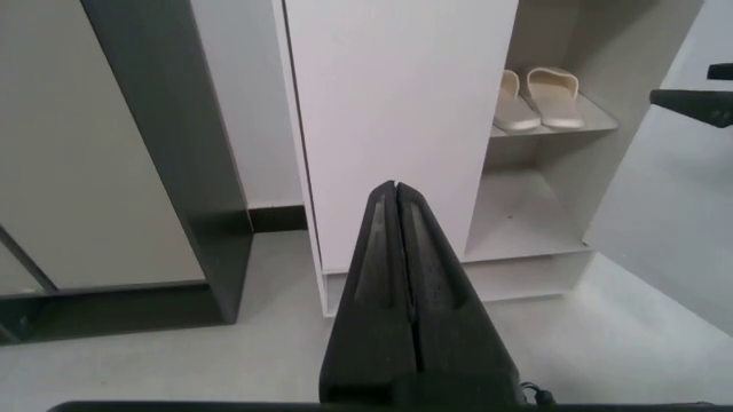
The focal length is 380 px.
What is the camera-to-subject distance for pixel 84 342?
1.757 ft

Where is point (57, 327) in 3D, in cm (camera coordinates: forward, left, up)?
(53.3, 44.2, -16.9)

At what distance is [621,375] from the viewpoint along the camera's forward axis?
0.505m

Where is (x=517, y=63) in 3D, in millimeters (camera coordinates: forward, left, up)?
(548, -222, 216)

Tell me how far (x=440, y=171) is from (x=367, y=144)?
0.089m

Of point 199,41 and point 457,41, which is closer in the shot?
point 457,41

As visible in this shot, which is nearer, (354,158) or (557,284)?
(354,158)

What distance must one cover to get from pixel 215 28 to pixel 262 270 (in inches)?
14.57

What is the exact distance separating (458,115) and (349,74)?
0.380 feet

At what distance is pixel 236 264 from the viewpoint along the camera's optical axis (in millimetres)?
581

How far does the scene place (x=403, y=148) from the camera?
0.387 metres

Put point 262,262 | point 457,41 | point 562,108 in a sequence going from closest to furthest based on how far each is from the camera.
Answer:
1. point 457,41
2. point 562,108
3. point 262,262

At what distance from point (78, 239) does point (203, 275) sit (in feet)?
0.462

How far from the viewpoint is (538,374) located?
19.97 inches

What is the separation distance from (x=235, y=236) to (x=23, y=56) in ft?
1.100

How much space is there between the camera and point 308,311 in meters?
0.572

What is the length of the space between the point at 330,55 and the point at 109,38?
0.181 meters

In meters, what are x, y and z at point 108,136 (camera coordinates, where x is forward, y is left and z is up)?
(0.357, 0.247, 0.071)

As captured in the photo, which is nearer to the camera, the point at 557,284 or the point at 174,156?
the point at 174,156

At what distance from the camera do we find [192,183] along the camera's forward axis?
1.455ft

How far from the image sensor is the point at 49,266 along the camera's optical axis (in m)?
0.444

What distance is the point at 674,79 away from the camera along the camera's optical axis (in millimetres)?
379

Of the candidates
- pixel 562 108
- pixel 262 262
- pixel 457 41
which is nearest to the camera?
pixel 457 41
